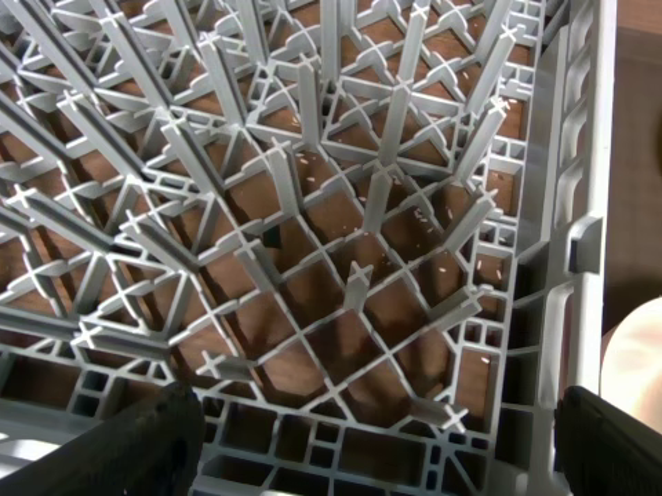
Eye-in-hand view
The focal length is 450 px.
### Of the surface at (127, 57) and the surface at (533, 476), which one is farther from the camera?
surface at (127, 57)

### How far is the grey dish rack seen at (346, 248) from me, looking through this camera, in centimetres? Leave out the unit.
29.9

### Give me the depth of the surface at (199, 236). I need it in centimetres. Leave out the unit.
29.6

